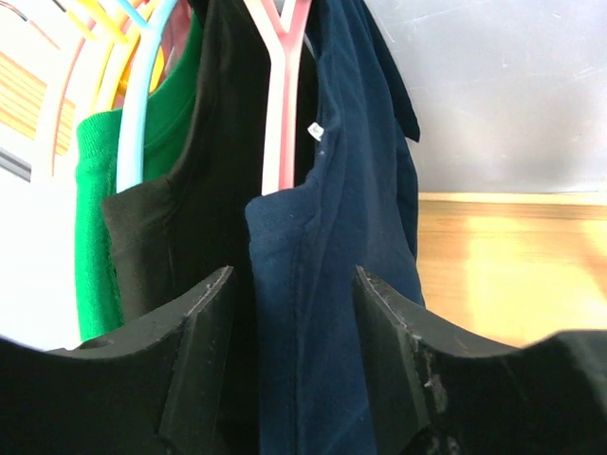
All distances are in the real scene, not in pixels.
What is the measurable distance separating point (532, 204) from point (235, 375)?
50.7cm

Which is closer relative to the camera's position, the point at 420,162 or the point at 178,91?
the point at 178,91

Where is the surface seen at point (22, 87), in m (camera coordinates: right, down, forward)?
(-0.224, -0.117, 0.299)

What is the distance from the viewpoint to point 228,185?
203mm

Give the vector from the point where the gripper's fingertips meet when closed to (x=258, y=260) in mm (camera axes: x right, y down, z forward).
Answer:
(-12, -8, -17)

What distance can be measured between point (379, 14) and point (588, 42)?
196 millimetres

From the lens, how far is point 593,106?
1.348 ft

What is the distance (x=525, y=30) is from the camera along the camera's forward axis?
34.6cm

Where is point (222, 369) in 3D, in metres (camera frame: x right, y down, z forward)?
(-0.025, 0.046, 0.123)

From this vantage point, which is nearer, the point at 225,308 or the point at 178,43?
the point at 225,308

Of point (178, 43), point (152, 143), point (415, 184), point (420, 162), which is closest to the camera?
point (152, 143)

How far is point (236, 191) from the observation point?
8.13 inches

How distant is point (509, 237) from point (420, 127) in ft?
0.71

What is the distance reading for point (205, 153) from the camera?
19.4 cm

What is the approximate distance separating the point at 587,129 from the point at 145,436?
1.814 feet

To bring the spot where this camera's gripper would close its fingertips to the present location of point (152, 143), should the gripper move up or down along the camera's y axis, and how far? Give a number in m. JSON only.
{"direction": "up", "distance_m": 0.064}

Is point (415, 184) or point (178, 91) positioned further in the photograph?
point (415, 184)

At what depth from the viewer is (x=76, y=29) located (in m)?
0.20

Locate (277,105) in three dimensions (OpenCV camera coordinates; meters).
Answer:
(-0.009, -0.054, 0.158)

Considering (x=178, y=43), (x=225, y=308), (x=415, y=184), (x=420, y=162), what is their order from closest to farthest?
(x=225, y=308), (x=178, y=43), (x=415, y=184), (x=420, y=162)

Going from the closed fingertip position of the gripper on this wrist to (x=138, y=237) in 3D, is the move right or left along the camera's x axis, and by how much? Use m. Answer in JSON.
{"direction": "left", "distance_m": 0.061}

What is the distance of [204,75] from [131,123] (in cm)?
6.7

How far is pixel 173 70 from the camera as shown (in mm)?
225

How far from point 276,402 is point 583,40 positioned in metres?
0.42

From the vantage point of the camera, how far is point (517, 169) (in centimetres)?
53.3

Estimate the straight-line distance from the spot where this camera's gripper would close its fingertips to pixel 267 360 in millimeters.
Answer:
36

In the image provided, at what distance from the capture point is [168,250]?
15.5 centimetres
